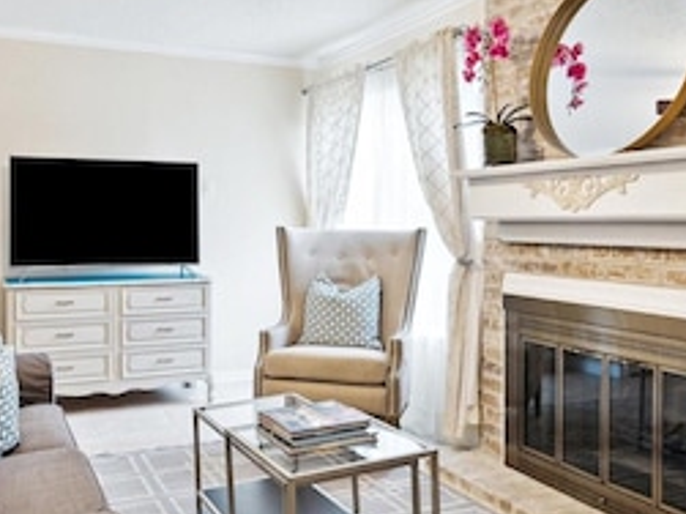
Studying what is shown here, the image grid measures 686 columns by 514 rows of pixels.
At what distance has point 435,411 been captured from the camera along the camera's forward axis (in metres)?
4.26

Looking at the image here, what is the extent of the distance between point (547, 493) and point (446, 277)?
136 cm

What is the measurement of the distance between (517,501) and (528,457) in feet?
1.12

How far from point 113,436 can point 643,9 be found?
3281 millimetres

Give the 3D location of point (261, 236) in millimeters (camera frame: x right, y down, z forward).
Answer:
(-654, -168, 5373)

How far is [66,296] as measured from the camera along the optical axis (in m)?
4.33

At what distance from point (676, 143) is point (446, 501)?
1.70m

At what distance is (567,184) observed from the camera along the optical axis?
3003mm

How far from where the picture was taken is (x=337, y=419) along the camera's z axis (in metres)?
2.42

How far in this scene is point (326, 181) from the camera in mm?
5097

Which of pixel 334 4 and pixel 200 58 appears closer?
pixel 334 4

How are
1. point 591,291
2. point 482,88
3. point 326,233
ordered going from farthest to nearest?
1. point 326,233
2. point 482,88
3. point 591,291

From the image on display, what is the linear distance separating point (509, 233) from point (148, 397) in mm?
2720

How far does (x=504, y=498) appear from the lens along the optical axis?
308 centimetres

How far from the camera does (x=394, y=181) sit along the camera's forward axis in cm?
460

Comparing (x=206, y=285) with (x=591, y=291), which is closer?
(x=591, y=291)

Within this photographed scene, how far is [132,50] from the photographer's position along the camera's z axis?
4.79 meters

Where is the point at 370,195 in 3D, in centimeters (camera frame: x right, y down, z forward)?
(15, -43, 485)

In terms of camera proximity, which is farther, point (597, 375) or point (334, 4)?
point (334, 4)

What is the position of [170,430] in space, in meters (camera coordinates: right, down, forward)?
(-1.01, 0.98, 4.05)

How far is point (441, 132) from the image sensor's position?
400 cm

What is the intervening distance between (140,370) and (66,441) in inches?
83.6

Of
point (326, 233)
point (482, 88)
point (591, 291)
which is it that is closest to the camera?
point (591, 291)
